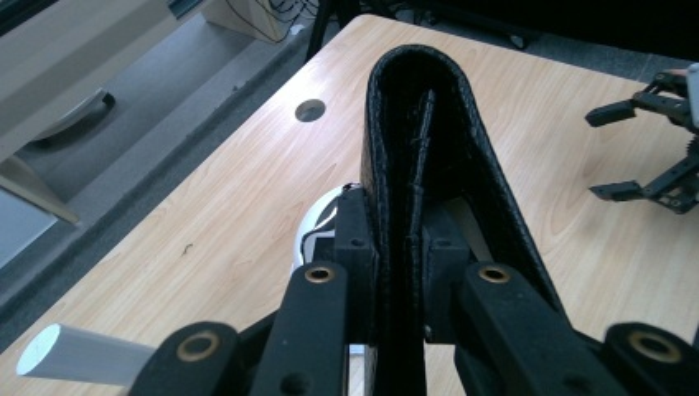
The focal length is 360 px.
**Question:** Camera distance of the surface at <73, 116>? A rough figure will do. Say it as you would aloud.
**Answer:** one thousand five hundred thirty-eight millimetres

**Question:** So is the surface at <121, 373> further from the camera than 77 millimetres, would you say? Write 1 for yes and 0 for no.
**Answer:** 1

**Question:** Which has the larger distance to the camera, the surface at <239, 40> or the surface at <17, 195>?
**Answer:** the surface at <239, 40>

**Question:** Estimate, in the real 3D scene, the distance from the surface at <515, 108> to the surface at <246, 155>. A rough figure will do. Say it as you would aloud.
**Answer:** three hundred eighty-seven millimetres

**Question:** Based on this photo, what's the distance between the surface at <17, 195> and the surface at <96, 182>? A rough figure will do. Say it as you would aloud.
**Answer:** two hundred eighty-four millimetres

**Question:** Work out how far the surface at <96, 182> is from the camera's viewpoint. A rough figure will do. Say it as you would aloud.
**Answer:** one thousand four hundred two millimetres

